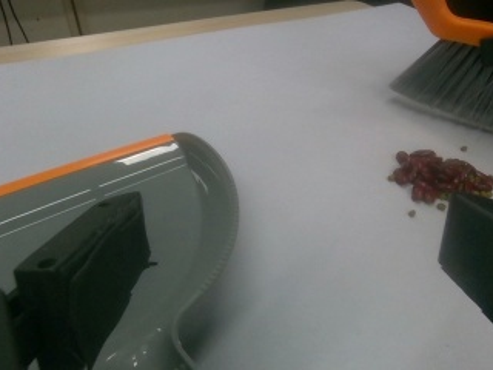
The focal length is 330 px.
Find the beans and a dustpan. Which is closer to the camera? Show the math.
Beans: at (441, 174), depth: about 24.1 cm
Dustpan: at (46, 201), depth: about 19.6 cm
Comparison: 19.6 < 24.1
Answer: dustpan
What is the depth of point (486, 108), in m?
0.301
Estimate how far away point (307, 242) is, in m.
0.196
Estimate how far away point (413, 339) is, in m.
0.160
